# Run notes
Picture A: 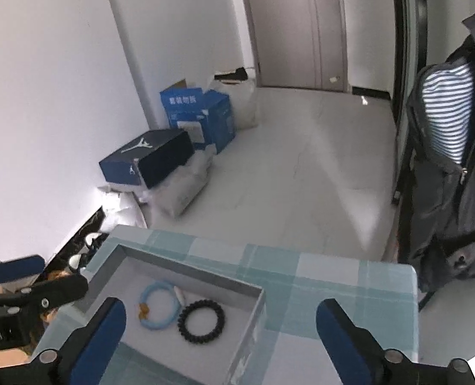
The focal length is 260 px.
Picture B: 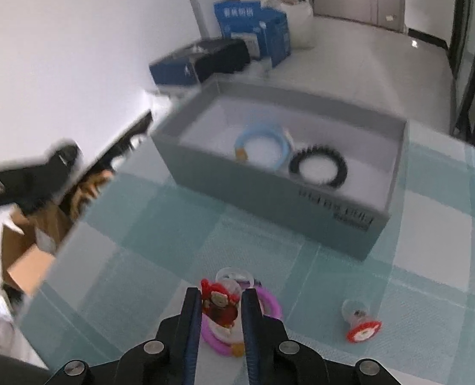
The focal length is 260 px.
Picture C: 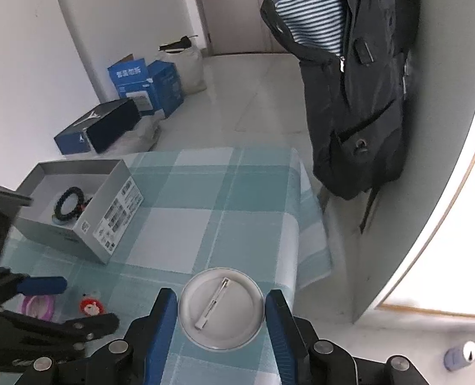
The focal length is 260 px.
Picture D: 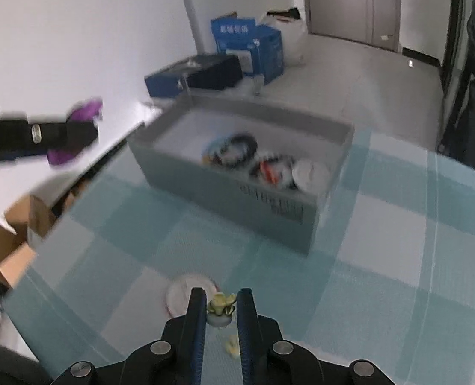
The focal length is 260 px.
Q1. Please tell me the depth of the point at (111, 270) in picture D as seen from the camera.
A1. About 0.210 m.

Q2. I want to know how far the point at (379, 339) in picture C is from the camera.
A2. About 0.469 m from the camera.

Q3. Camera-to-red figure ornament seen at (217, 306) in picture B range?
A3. Roughly 0.109 m.

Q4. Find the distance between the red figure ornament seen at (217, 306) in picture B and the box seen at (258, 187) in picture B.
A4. That's roughly 0.088 m.

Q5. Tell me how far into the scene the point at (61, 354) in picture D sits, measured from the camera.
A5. That's 0.157 m.

